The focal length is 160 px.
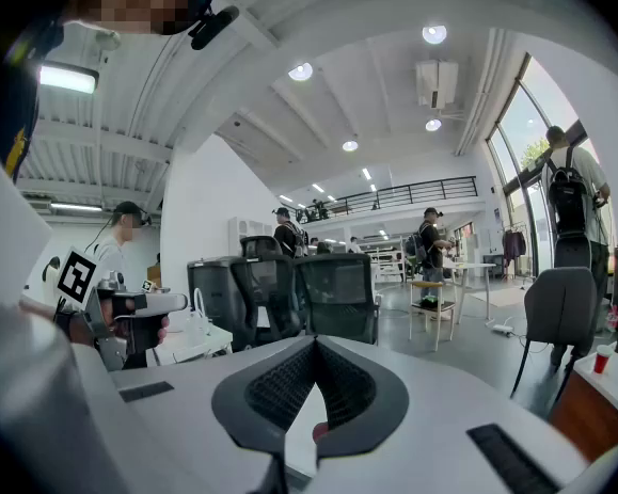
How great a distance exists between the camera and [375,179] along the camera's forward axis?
5.36 metres

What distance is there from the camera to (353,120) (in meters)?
4.08

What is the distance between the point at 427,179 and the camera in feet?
14.63

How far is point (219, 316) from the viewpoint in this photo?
4.524 ft

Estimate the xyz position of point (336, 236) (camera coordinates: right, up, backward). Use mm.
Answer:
(1054, 412, -6072)

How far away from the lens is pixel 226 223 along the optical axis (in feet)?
8.38

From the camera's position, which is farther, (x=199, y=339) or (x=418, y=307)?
(x=418, y=307)

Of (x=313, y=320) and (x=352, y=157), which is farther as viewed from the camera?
(x=352, y=157)

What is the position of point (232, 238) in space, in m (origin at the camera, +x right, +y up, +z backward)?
(-1.316, 0.153, -2.644)

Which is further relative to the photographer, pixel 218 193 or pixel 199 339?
pixel 218 193

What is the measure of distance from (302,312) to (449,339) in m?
1.59

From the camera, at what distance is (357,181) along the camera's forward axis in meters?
5.69

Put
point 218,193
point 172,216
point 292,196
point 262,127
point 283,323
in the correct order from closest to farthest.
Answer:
point 283,323
point 172,216
point 218,193
point 262,127
point 292,196

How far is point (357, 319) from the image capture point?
921 mm

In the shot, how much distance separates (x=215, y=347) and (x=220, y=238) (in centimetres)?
190.2

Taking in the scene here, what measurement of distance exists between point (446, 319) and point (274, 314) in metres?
2.23

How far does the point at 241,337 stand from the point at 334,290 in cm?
112.8

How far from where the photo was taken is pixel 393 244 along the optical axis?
5310 millimetres

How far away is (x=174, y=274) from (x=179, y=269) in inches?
3.83

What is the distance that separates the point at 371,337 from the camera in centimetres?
84.5

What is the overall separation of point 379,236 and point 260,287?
5408 mm

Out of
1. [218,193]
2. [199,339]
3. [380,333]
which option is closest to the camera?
[199,339]

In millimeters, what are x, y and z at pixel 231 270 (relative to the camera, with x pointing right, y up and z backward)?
(-591, -173, -1157)
